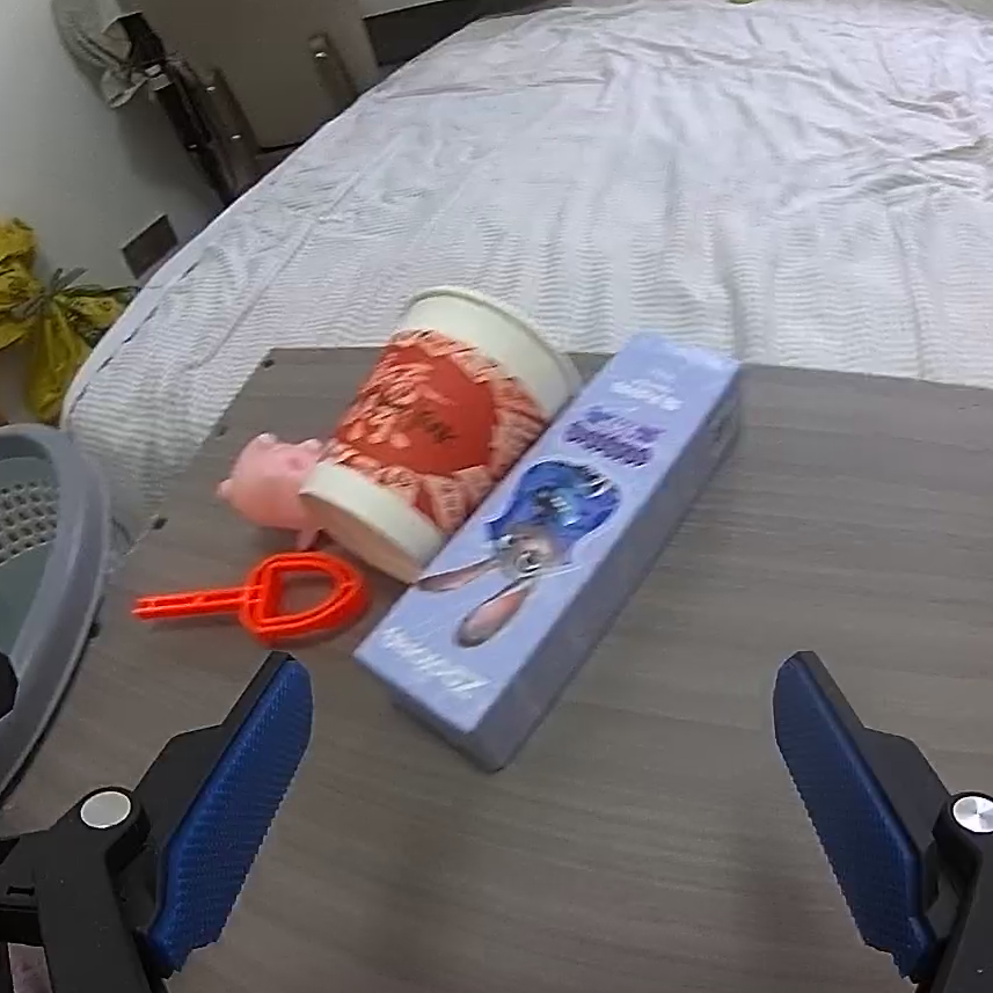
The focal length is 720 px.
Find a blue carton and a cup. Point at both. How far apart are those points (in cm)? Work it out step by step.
Blue carton: at (477, 648), depth ≈ 18.6 cm
Cup: at (465, 387), depth ≈ 21.6 cm
Offset across the image ≈ 7.4 cm
Depth offset = 21.6 − 18.6 = 3.0 cm
Total distance = √(offset across the image² + depth offset²) = √(7.4² + 3.0²) = 8.0 cm
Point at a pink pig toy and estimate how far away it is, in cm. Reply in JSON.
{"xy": [271, 471], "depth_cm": 24.3}
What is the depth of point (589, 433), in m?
0.228
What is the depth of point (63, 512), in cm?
27.4
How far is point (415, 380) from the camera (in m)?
0.216
